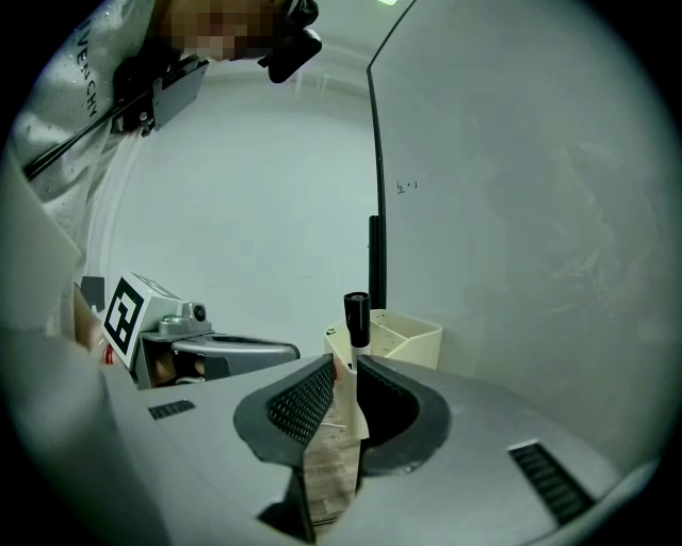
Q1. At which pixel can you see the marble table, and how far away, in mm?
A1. I can't tell, because I don't see any marble table.

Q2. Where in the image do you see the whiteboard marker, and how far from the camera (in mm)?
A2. column 355, row 316, 115 millimeters

